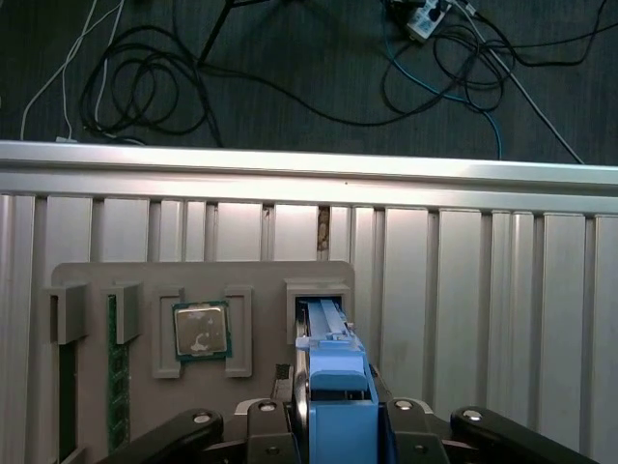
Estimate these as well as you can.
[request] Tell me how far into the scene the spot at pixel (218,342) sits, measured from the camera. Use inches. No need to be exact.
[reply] 10 inches
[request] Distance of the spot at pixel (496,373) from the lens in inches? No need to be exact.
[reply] 11 inches
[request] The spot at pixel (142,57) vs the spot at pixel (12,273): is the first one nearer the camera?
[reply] No
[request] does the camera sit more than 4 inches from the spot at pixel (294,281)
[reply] Yes
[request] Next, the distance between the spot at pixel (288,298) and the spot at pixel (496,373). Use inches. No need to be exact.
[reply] 7 inches
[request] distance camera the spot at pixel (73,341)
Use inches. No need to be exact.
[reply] 10 inches
